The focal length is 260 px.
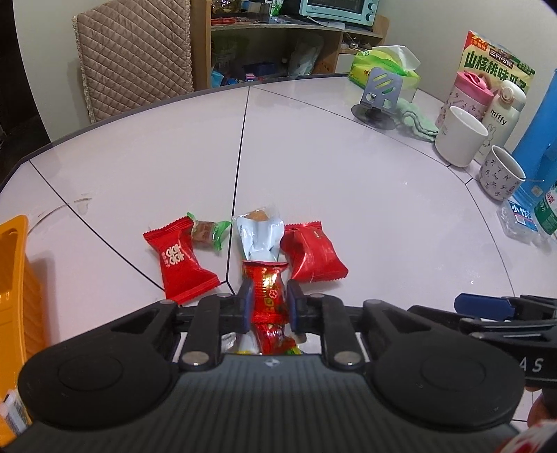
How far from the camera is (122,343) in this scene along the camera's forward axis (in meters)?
0.06

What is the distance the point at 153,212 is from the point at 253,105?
262 millimetres

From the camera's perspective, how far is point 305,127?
0.38 meters

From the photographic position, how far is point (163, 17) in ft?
2.15

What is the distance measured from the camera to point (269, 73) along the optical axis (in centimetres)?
109.3

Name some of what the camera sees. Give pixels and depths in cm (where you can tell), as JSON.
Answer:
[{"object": "white mug", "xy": [459, 135], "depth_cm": 32.9}, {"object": "orange basket", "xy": [13, 278]}, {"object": "phone stand", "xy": [378, 94], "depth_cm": 37.6}, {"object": "tissue pack", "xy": [383, 63], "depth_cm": 45.0}, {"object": "small green-ended candy", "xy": [208, 235], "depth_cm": 22.6}, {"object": "padded chair", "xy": [135, 59], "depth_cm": 71.6}]

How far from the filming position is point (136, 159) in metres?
0.30

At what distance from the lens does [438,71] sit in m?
0.86

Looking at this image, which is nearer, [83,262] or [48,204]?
[83,262]

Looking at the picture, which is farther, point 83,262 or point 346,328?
point 83,262

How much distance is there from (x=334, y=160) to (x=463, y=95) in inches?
13.25

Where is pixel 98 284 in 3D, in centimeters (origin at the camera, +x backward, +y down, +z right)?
(-19.8, 6.0, -16.2)

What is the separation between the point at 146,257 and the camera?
223 mm

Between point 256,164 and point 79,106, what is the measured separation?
1165 mm

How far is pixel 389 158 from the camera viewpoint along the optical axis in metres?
0.36

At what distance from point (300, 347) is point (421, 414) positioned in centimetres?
16.4

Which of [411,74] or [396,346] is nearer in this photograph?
[396,346]

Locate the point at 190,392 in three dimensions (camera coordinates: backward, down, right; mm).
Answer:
(-47, 39, -18)
